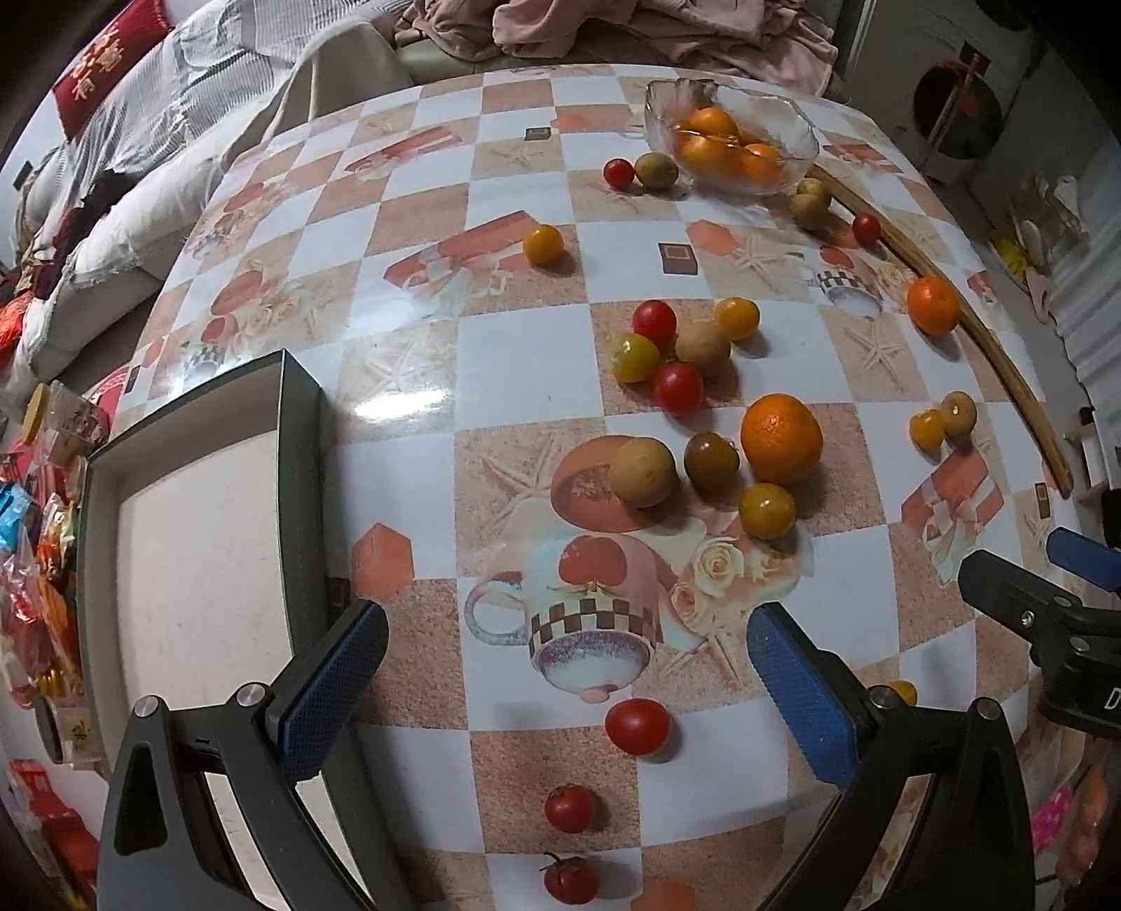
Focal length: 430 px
In a vertically flipped version of this photo, is the long curved wooden board located at (901, 244) on the right or left?
=> Right
Were the long curved wooden board located at (901, 244) exchanged with an item placed at the very middle of the picture, in which direction, right or left, would the item be carried?
=> Right
